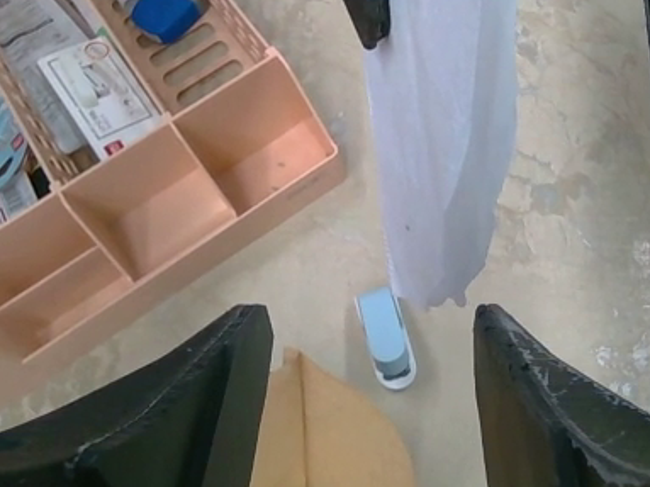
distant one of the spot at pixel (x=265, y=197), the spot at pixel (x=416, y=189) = the spot at pixel (x=265, y=197)
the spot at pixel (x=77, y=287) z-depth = 467 mm
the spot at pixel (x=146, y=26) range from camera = 543 mm
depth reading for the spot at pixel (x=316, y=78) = 528 mm
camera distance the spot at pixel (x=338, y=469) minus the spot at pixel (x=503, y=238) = -157 mm
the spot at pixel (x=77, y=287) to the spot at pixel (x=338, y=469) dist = 248 mm
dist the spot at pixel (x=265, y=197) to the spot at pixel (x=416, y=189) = 355 mm
